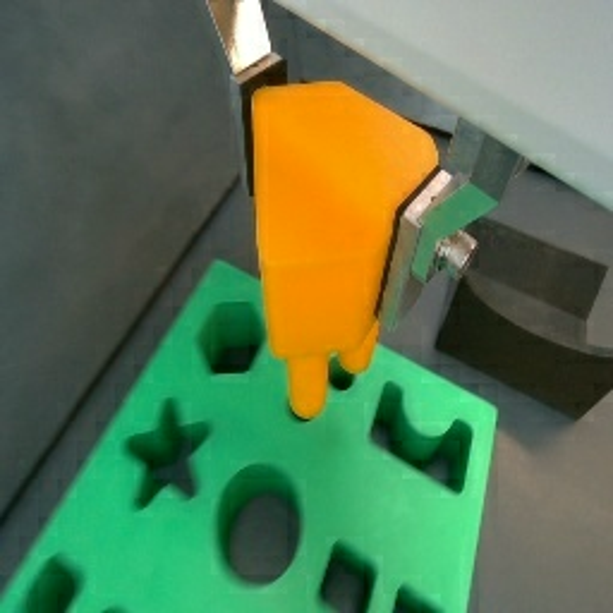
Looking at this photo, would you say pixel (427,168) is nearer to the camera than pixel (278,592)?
Yes.
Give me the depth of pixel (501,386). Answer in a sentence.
The distance between the lens and pixel (501,386) is 12.3 inches.
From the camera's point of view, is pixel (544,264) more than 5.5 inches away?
Yes.
